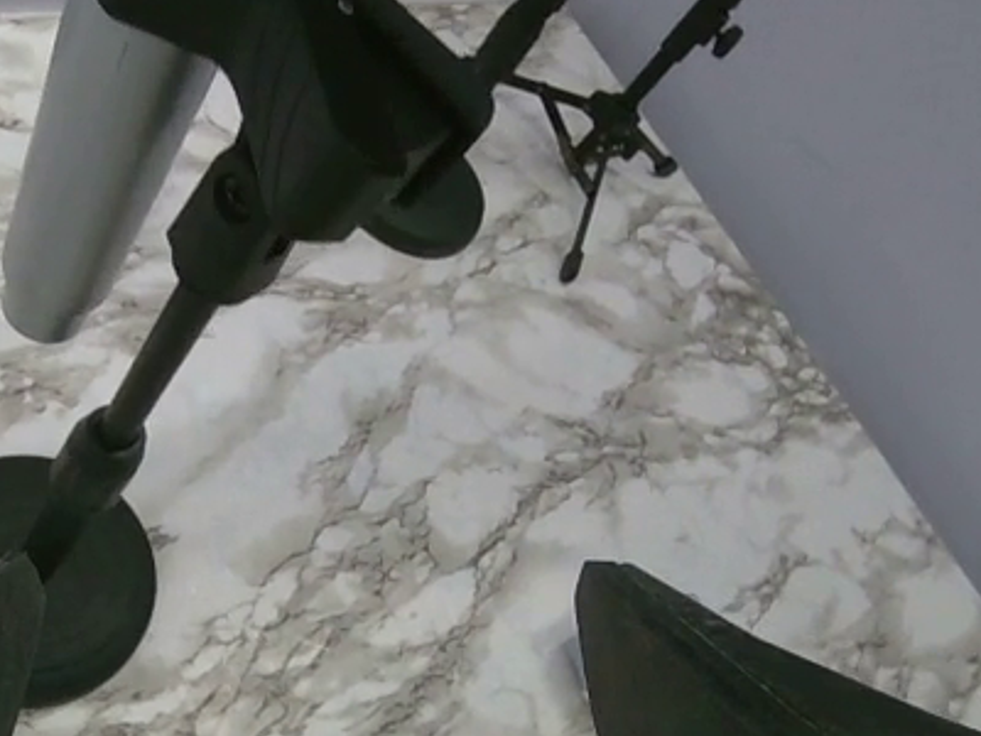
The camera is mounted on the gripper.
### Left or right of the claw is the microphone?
Left

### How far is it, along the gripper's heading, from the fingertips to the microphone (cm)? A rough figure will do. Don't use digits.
Ten centimetres

